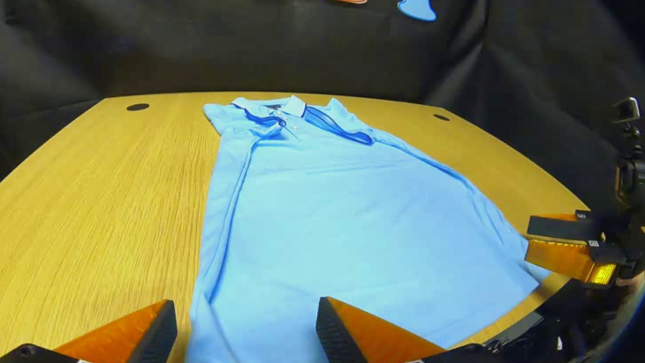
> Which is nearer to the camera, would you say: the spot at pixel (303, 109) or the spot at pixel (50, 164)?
The spot at pixel (50, 164), I think.
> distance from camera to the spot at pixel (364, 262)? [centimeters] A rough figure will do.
About 24 centimetres from the camera.
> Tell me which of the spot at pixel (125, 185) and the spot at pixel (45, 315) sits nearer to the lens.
The spot at pixel (45, 315), it seems.
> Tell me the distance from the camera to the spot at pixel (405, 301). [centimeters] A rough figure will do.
It's 20 centimetres away.
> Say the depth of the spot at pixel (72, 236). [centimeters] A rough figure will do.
Roughly 18 centimetres.
